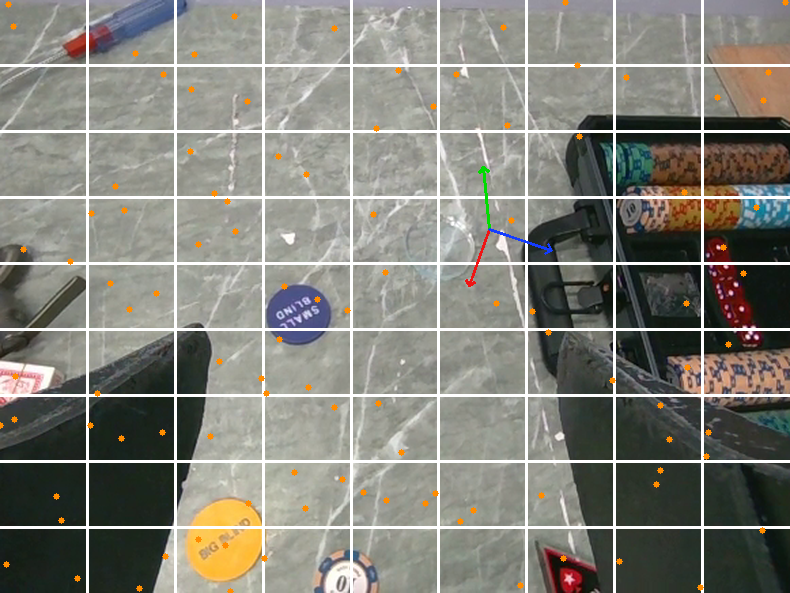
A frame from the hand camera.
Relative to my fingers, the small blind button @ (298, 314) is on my left.
